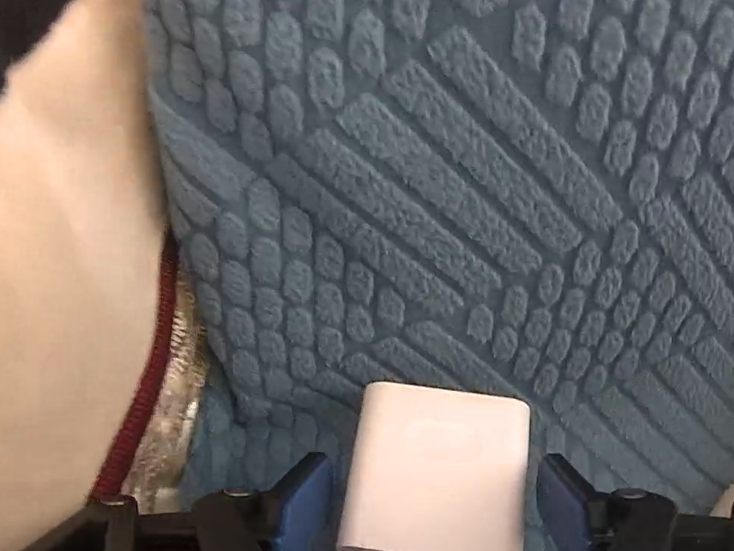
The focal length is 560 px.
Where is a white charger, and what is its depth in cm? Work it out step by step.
Position in the image: (435, 495)
Edge pixels: (345, 494), (523, 516)
Apparent size = √((523 - 345)² + (516 - 494)²) = 179 px
Physical size ≈ 4.9 cm
Depth = focal length × physical size / apparent size = 560 × 4.9 / 179 = 15.3 cm
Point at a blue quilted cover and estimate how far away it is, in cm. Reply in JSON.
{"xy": [578, 137], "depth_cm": 11.4}
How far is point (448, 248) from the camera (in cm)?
13.4
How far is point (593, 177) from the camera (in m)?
0.121
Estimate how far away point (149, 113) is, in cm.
11.1
